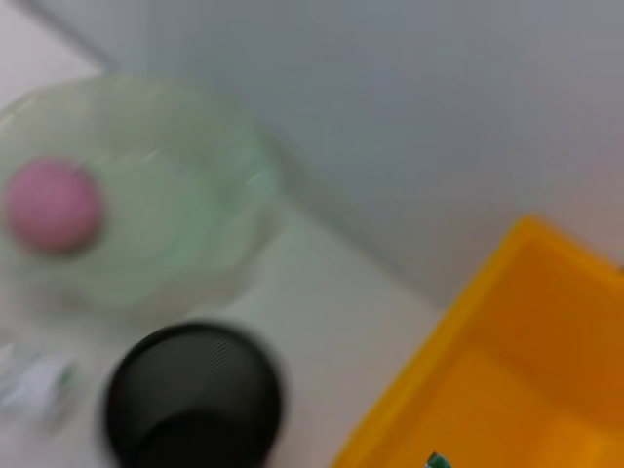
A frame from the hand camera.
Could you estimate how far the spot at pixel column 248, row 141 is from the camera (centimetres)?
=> 46
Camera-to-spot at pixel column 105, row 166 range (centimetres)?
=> 48
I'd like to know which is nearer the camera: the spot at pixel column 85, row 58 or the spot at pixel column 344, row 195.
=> spot at pixel column 344, row 195
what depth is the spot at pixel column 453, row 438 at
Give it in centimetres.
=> 39
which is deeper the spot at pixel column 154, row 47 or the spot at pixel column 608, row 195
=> spot at pixel column 154, row 47
